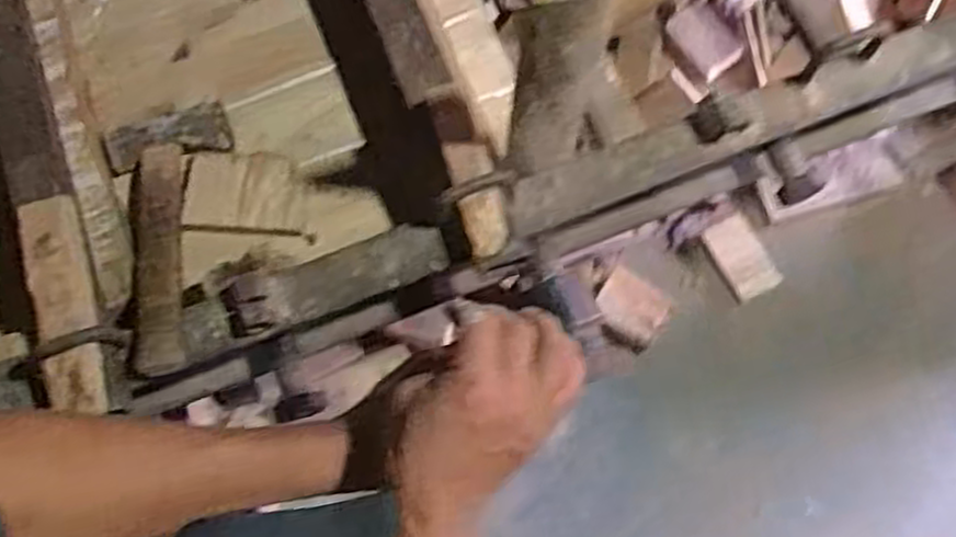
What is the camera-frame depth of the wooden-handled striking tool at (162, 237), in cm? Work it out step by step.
Opposite edges: (151, 117), (181, 366)
Actual size across the line of sight ≈ 23.5 cm
Apparent size = √((181 − 151)² + (366 − 117)²) = 251 px
Focal length ≈ 850 px
Depth = focal length × actual size / apparent size = 850 × 23.5 / 251 = 79.6 cm
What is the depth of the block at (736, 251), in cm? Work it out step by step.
Opposite edges: (718, 221), (762, 293)
Actual size across the line of sight ≈ 15.9 cm
Apparent size = √((762 − 718)² + (293 − 221)²) = 84 px
Depth = focal length × actual size / apparent size = 850 × 15.9 / 84 = 160.9 cm
